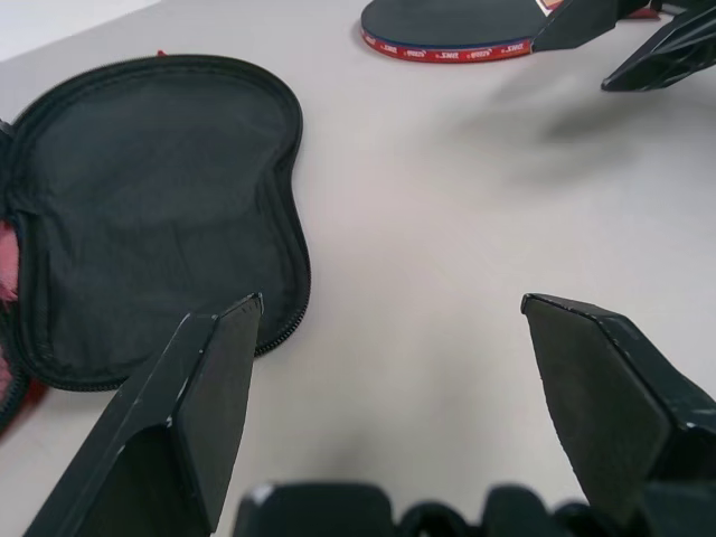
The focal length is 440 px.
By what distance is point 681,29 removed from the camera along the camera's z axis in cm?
18.5

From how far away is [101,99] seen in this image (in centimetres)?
32.6

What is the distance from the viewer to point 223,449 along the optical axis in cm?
7.4

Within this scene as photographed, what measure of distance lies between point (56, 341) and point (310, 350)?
111 mm

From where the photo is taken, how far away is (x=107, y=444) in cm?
5.6

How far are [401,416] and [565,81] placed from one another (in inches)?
10.24

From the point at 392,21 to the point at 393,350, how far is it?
29.5cm

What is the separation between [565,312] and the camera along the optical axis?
86 millimetres

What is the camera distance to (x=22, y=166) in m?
0.274

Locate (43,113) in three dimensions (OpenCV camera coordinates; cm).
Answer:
(-22.3, -11.0, 31.2)

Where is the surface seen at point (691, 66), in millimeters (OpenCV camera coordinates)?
(147, -89, 193)

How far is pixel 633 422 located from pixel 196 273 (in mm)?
189

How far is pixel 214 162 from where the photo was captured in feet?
0.869

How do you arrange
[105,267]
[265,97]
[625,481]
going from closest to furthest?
1. [625,481]
2. [105,267]
3. [265,97]

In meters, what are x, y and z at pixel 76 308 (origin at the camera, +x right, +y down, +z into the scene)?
(-0.129, 0.018, 0.201)

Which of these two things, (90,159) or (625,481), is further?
(90,159)

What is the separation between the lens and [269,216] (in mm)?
229

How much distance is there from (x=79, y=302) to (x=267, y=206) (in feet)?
0.326

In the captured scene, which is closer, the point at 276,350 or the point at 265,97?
the point at 276,350

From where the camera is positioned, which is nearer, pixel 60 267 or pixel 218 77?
pixel 60 267

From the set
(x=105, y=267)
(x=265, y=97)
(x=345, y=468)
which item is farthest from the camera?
(x=265, y=97)

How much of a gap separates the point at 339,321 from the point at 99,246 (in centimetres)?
13.4

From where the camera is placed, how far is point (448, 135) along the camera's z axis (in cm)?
27.1
